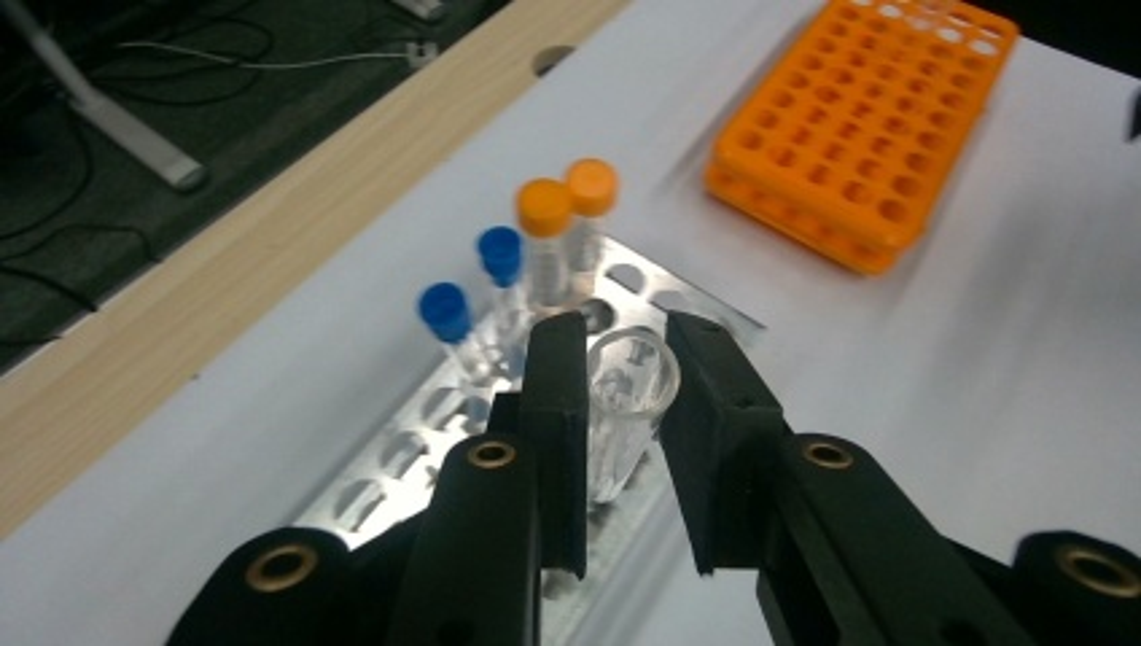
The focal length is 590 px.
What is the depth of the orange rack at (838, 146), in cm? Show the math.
Real size: about 12.1 cm
Opposite edges: (775, 67), (955, 157)
Size in pixels = sqrt((955 - 775)^2 + (157 - 67)^2) = 201 px
Distance = focal length * real size / size in pixels = 590 * 12.1 / 201 = 35.5 cm
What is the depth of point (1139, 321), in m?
0.349
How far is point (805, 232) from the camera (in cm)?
34.9
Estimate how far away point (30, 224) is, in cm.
117.6
